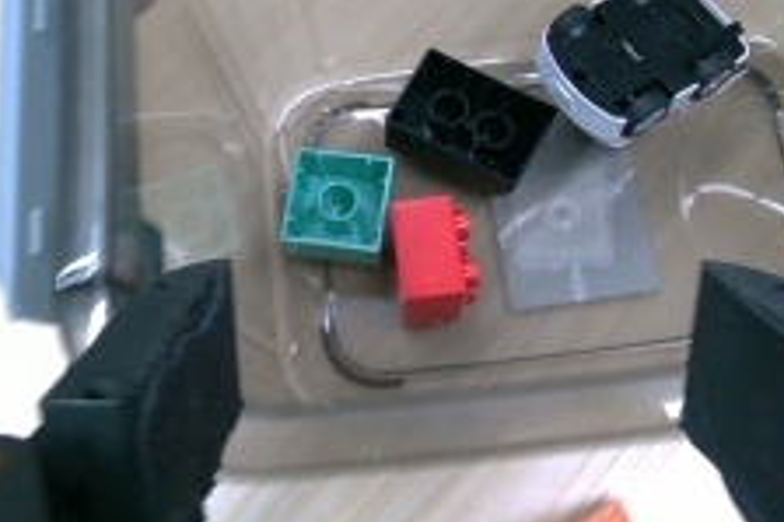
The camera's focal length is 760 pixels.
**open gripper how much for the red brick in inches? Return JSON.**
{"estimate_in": 0.9}

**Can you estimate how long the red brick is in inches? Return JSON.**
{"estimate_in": 1.5}

